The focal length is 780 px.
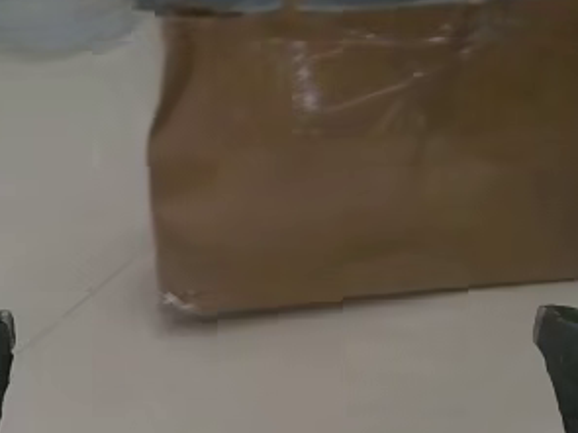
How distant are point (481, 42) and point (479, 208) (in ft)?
0.234

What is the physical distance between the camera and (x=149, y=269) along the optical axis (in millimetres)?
391

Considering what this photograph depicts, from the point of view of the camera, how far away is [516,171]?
348 millimetres

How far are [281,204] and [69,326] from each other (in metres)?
0.116

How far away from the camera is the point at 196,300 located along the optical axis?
1.096ft

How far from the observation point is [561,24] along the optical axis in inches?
13.36

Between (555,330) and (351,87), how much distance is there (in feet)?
0.816

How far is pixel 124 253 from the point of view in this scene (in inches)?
15.96

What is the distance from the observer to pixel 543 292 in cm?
35.5

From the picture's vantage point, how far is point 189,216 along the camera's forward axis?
328mm

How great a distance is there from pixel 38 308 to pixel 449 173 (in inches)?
8.02

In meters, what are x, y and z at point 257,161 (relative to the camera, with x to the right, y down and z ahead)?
(-0.014, -0.023, 0.334)

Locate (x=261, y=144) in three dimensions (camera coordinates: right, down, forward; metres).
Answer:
(-0.012, -0.031, 0.334)

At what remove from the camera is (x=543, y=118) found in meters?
0.345

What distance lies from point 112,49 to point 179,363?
47.3 centimetres

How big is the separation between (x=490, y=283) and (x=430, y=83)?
0.093 m

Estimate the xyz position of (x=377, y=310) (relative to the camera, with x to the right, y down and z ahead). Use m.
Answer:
(0.039, 0.043, 0.351)

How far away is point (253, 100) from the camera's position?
33.3 centimetres
